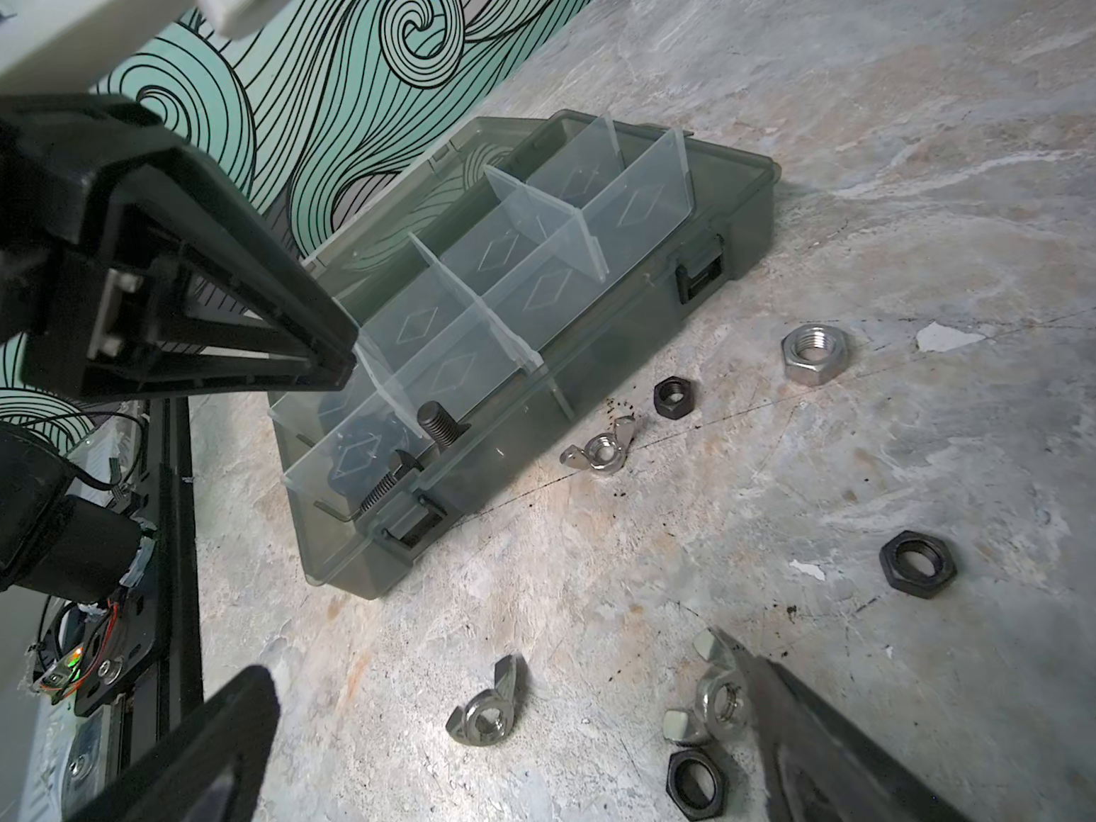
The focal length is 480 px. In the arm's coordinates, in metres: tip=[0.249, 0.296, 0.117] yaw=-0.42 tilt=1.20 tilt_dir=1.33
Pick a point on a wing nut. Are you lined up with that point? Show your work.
Wing nut: pixel (489, 711)
Spot straight below the gripper: (631, 756)
Offset right in the picture ≈ -0.056 m
Offset up in the picture ≈ 0.017 m
Picture right, in the arm's axes = (cos(yaw), sin(yaw)) = (cos(-0.42), sin(-0.42)) = (0.913, -0.408)
Picture up, in the arm's axes = (-sin(yaw), cos(yaw)) = (0.408, 0.913)
Move = offset right · picture right + offset up · picture up = -0.056 · (0.913, -0.408) + 0.017 · (0.408, 0.913) = (-0.044, 0.038) m
Target = tip + move = (0.249, 0.296) + (-0.044, 0.038) = (0.205, 0.334) m
Distance to move = √((-0.044)² + 0.038²) = 0.058 m
Lined up (within 0.02 m)? 0.058 ≥ 0.02, so no
